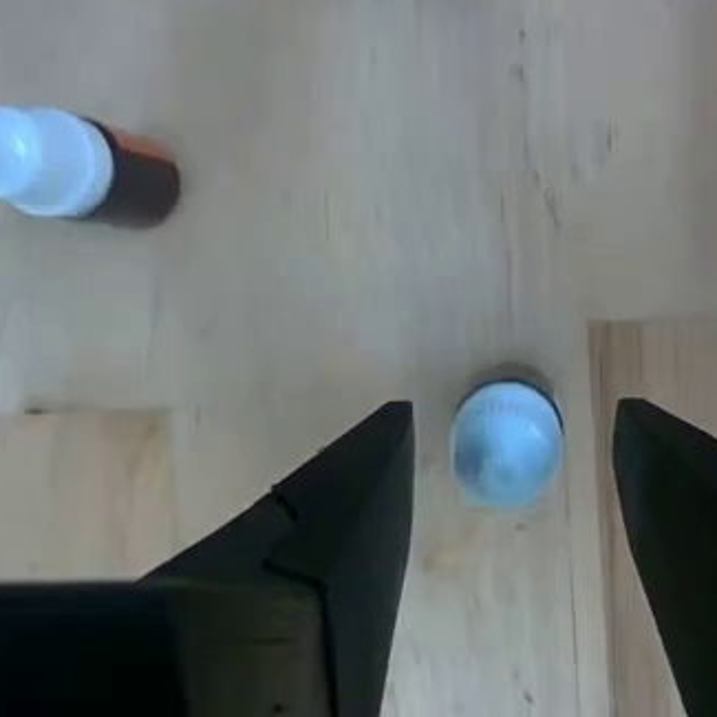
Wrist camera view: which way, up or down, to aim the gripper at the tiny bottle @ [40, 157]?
up

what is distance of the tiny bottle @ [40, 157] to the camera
about 4.4 inches

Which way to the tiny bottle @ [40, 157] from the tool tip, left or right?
left

